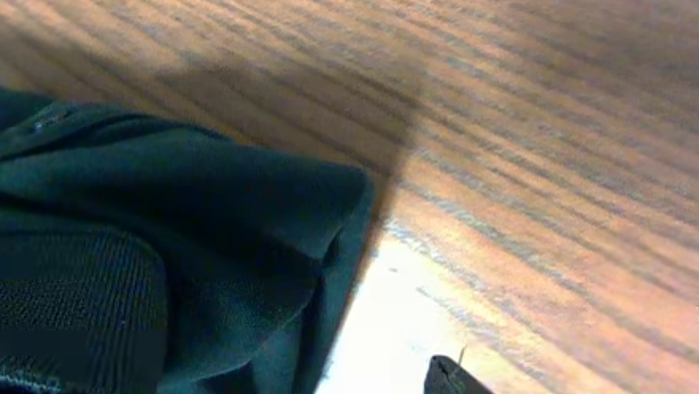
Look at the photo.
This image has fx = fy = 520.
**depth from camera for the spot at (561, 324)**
The depth is 7.3 inches.

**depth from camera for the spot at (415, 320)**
The depth is 7.5 inches.

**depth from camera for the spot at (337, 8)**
The depth is 7.6 inches.

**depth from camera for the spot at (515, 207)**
The depth is 7.3 inches.

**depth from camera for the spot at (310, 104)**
The depth is 7.7 inches.

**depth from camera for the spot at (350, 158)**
The depth is 7.6 inches.

